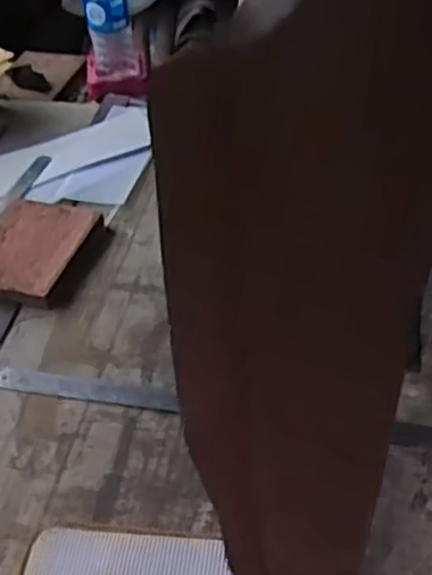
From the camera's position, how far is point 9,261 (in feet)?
3.142

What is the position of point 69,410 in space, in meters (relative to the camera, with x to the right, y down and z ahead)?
(-0.162, 0.138, 0.784)

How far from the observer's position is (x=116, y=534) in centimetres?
64.7

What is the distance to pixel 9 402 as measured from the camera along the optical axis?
0.801 m

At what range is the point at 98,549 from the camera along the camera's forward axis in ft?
2.073

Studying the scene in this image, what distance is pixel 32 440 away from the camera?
76.0cm

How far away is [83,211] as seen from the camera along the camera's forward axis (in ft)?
3.443

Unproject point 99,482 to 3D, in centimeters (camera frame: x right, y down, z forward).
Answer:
(-11.8, 19.7, 70.7)

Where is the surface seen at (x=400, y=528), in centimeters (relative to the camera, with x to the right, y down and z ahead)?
(17.7, 23.2, 66.6)

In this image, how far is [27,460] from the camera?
2.427 ft

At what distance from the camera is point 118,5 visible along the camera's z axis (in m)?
1.322

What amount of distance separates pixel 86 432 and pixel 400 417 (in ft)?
1.105

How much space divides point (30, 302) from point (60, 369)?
0.133 metres

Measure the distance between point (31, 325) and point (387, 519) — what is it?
49.4 cm

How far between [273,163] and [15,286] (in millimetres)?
447

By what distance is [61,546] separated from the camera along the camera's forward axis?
63.5 cm
